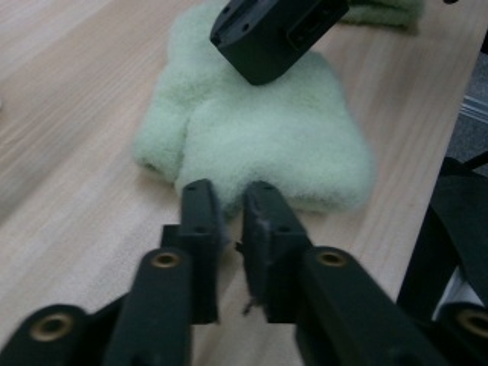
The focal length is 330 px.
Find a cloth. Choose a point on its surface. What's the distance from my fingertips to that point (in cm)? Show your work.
Where the fingertips would meet: at (229, 205), depth ≈ 11.4 cm
Cloth: at (231, 133), depth ≈ 10.1 cm
Forward = object depth − fingertip depth = 10.1 − 11.4 = -1.3 cm
Right of the fingertips ≈ -0.1 cm
Down from the fingertips ≈ -2.3 cm
Total distance = √(forward² + right² + down²) = √((-1.3)² + (-0.1)² + (-2.3)²) = 2.6 cm
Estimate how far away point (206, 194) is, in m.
0.089
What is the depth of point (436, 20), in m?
0.190
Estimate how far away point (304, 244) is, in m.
0.071
